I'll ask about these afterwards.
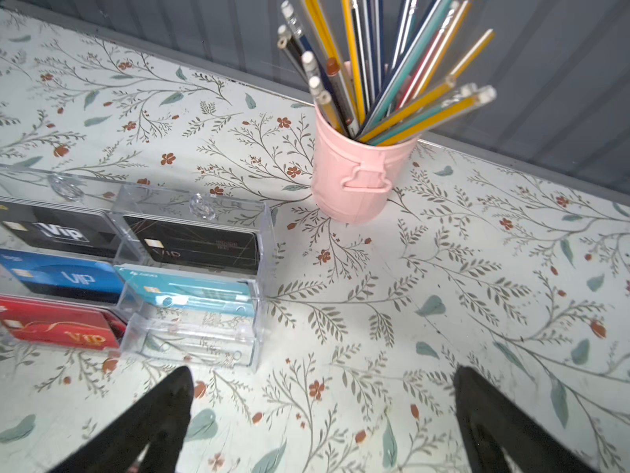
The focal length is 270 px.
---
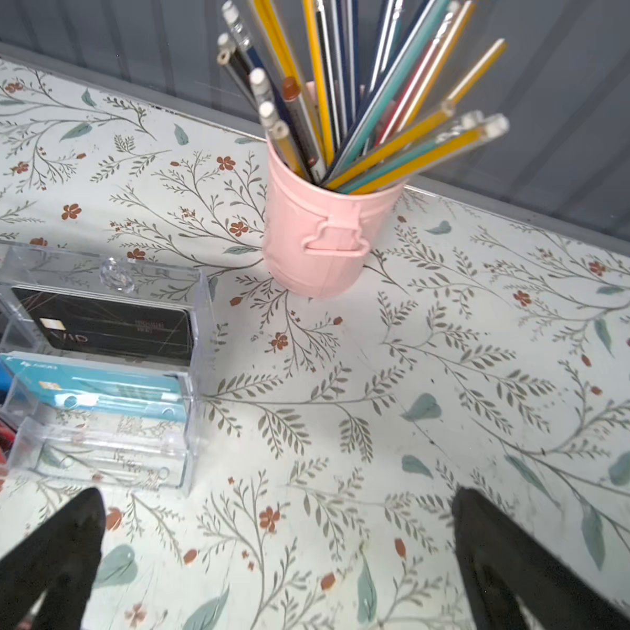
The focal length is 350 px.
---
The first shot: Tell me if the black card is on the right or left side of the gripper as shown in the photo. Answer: left
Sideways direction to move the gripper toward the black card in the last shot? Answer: left
